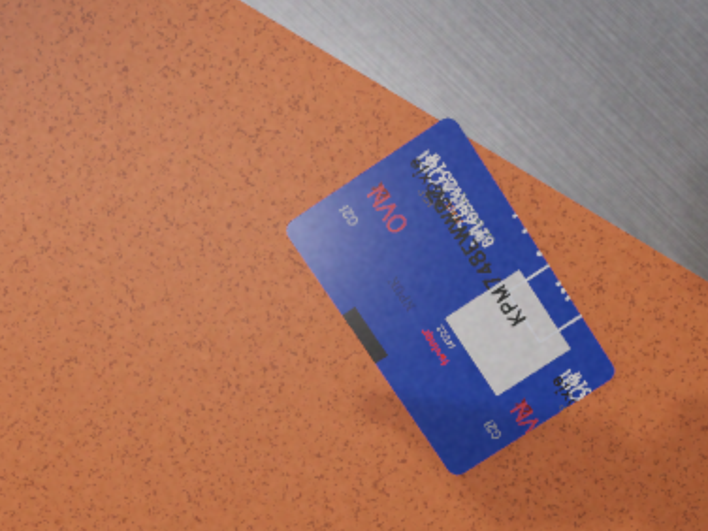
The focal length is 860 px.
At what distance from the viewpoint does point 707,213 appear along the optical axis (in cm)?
23.9

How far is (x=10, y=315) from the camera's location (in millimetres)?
228

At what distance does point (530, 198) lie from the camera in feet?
0.767

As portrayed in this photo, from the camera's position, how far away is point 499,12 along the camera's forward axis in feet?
0.742

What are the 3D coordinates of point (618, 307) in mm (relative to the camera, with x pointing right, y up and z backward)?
(72, -11, -241)

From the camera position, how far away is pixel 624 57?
231 millimetres

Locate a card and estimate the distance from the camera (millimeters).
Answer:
(450, 296), 236 millimeters

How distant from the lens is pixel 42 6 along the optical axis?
21.5 cm

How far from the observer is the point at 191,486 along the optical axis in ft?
0.786

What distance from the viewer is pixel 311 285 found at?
0.233 m
